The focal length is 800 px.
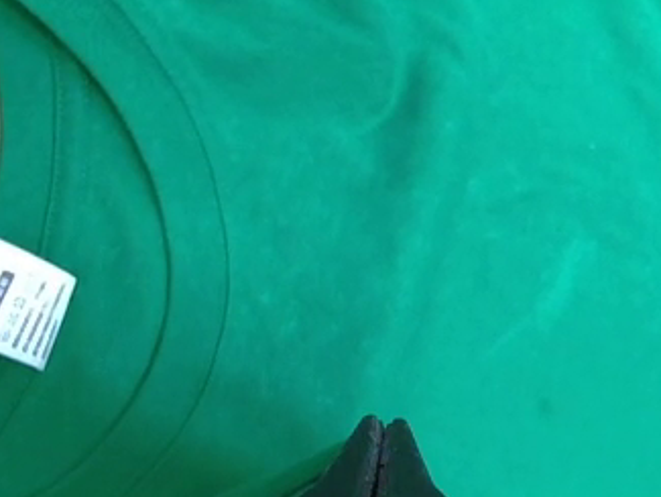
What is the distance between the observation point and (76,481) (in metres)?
0.260

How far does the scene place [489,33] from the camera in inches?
13.05

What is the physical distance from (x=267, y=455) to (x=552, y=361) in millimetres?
135

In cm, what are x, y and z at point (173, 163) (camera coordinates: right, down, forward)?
(-5.2, -2.8, 27.8)

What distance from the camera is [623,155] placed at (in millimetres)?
361

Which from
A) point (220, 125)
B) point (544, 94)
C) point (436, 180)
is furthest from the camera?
point (544, 94)

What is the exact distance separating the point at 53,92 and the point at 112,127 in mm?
20

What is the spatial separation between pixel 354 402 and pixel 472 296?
67 millimetres

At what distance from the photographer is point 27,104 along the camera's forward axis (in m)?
0.263

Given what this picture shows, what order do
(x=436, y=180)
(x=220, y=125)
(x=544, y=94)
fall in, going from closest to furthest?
(x=220, y=125), (x=436, y=180), (x=544, y=94)

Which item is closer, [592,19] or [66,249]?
[66,249]

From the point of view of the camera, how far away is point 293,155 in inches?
11.65

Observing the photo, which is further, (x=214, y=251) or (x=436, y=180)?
(x=436, y=180)

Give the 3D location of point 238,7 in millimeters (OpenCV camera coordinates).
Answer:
(-30, -81, 284)

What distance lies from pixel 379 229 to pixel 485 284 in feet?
0.177

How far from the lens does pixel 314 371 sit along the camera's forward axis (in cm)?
29.6

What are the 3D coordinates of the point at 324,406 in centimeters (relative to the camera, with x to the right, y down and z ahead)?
(-0.2, 5.9, 29.7)

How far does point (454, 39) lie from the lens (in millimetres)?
323

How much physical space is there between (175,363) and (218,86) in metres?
0.095

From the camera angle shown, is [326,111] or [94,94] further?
[326,111]

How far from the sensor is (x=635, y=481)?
359 millimetres

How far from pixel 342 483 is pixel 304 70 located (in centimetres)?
21.2

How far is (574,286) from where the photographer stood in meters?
0.347
